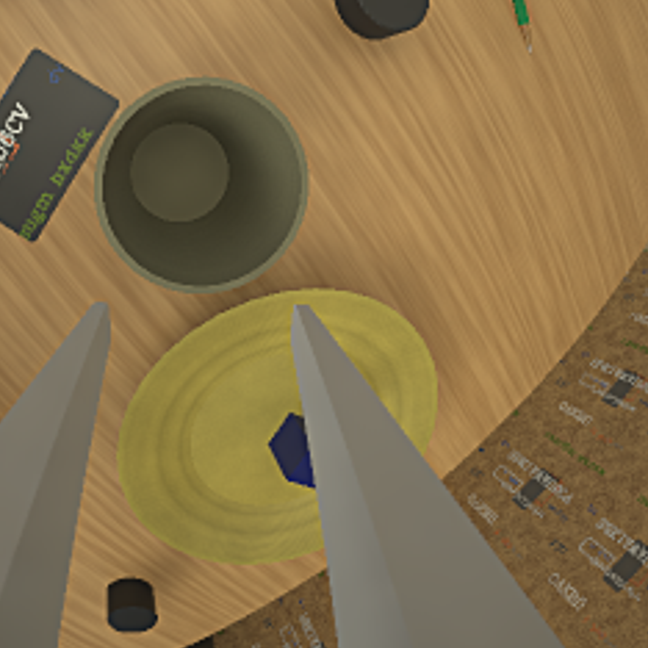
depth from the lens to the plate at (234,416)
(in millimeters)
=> 299 mm.
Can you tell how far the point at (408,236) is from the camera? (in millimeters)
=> 307 mm.
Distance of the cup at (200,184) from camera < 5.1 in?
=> No.
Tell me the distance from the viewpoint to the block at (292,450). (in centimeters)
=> 29.3 cm.
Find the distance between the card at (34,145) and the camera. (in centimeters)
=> 20.6 cm.
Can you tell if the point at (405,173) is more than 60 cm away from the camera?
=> No.
